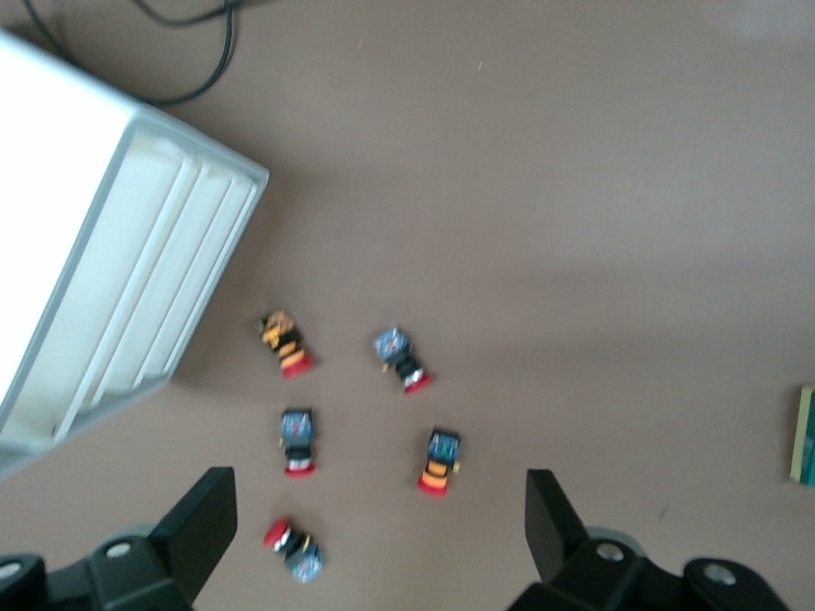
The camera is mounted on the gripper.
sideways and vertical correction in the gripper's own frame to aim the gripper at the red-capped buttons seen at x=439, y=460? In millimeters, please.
Right 44 millimeters and down 152 millimeters
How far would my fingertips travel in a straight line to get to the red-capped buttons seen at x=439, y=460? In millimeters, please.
Roughly 442 millimeters
